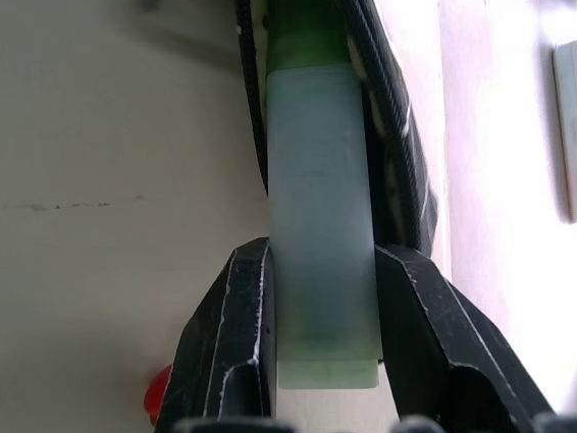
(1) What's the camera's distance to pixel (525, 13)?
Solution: Around 32.1 centimeters.
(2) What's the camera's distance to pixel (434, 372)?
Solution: Around 6.1 centimeters.
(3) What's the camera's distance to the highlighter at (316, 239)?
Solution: Around 8.6 centimeters.
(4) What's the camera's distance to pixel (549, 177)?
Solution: Around 31.3 centimeters.
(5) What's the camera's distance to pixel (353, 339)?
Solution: Around 8.3 centimeters.
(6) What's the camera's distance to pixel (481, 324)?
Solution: Around 6.4 centimeters.
